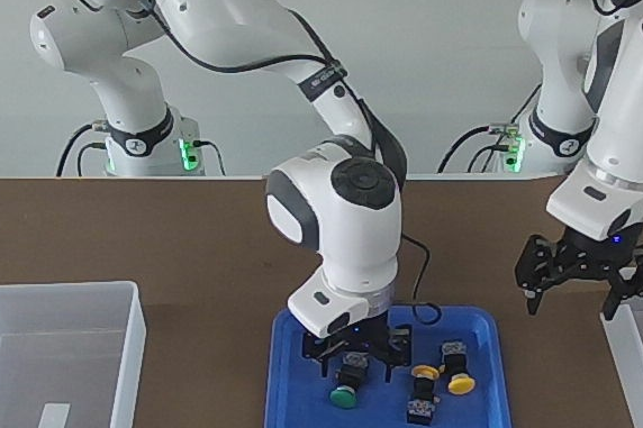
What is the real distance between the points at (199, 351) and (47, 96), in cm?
117.3
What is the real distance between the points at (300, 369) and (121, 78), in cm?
59.4
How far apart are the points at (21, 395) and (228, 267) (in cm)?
35.7
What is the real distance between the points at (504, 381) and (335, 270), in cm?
33.7
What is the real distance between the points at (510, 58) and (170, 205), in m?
1.032
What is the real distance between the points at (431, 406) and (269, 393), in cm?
22.5
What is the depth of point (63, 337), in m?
1.030
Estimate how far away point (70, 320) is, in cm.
104.6
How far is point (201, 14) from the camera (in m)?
0.739
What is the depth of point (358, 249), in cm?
73.5
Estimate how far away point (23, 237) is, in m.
1.145
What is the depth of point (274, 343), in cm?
101.0
